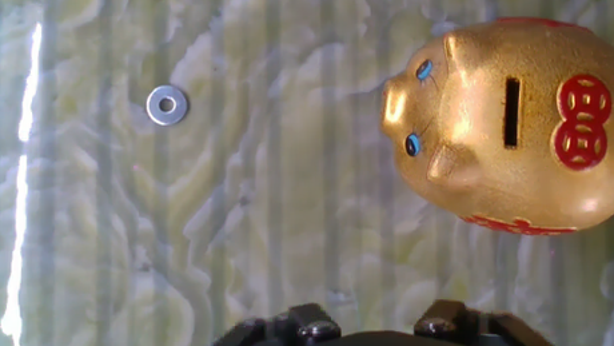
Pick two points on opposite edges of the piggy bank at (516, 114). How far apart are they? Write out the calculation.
True size ~ 12.3 cm
Edges: (494, 22), (546, 234)
Apparent size = sqrt((546 - 494)**2 + (234 - 22)**2) = 218 px
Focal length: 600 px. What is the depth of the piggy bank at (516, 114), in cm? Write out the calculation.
Depth = focal length * true size / apparent size = 600 * 12.3 / 218 = 33.9 cm
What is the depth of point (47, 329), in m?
0.422
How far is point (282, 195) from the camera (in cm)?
43.0
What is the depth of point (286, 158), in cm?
43.2
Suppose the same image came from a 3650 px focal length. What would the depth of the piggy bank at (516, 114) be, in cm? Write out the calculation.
Depth = focal length * true size / apparent size = 3650 * 12.3 / 218 = 205.9 cm
